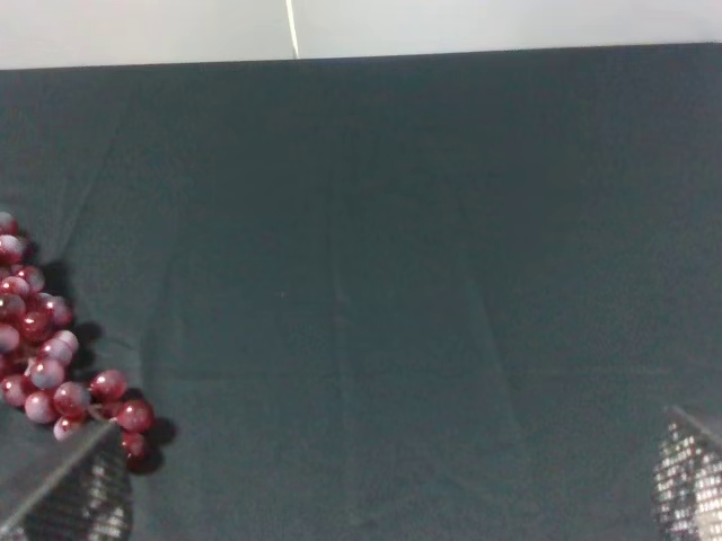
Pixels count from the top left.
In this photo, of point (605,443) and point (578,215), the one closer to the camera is point (605,443).
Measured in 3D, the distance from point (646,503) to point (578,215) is 8.7 inches.
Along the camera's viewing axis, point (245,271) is 19.2 inches out.
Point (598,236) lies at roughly 19.7 inches from the camera.
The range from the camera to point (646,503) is 14.6 inches.
